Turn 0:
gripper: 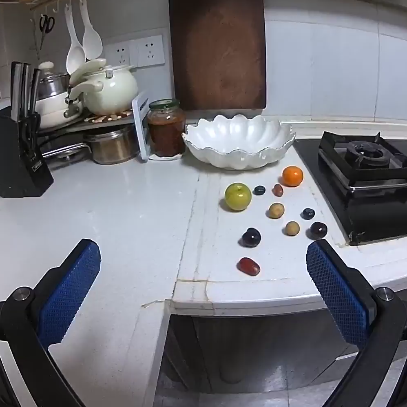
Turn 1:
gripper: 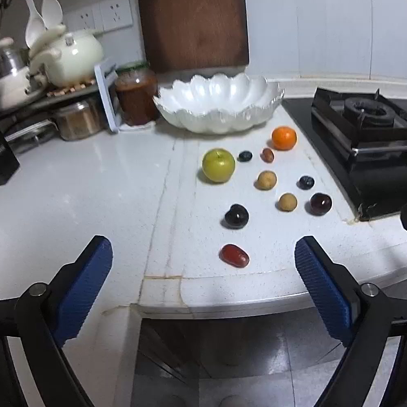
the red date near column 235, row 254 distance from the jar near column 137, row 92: 42.4 cm
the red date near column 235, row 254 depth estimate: 24.5 cm
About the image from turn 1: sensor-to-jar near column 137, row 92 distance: 53.0 cm
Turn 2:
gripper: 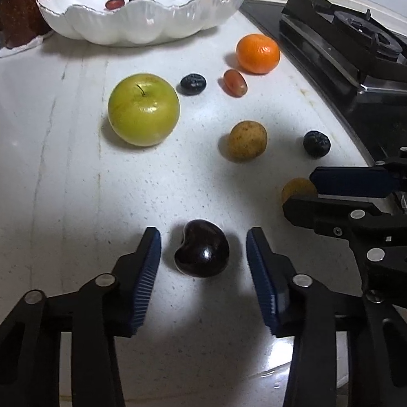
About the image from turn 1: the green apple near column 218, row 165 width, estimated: 4.8 cm
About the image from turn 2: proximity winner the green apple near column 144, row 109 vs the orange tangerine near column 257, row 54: the green apple
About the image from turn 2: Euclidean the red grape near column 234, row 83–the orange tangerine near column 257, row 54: 4.4 cm
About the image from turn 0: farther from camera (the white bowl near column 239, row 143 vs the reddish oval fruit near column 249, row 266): the white bowl
